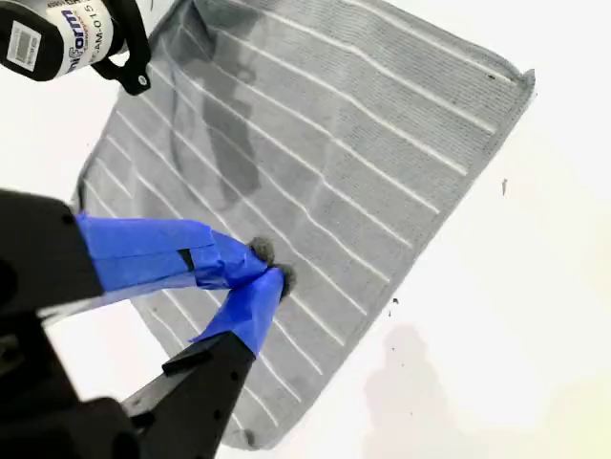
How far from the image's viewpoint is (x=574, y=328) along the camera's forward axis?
0.209 metres

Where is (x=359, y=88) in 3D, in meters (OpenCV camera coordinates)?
(0.032, -0.089, 0.273)

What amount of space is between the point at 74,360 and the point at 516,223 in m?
0.359

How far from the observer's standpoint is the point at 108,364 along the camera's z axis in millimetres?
351

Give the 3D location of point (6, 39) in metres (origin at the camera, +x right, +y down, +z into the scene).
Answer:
(-0.151, -0.094, 0.214)

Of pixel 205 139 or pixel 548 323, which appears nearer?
pixel 548 323

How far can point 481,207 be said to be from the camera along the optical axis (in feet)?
0.769

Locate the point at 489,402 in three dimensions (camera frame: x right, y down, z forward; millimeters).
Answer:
(94, 90, 226)

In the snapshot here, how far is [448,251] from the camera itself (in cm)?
24.1

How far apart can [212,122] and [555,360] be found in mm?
265

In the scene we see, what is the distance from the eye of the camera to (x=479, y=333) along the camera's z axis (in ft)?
0.756

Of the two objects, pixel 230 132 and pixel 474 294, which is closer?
pixel 474 294

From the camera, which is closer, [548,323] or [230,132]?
[548,323]

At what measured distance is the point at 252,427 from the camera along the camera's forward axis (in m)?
0.294

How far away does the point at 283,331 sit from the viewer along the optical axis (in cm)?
28.6

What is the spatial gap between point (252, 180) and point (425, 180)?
121 mm

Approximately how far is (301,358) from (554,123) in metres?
0.197

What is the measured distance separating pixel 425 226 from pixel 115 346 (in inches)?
10.32

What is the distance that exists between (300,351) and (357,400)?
4.6 cm

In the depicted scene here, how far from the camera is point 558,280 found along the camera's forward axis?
0.214 meters

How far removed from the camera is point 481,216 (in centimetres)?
23.4
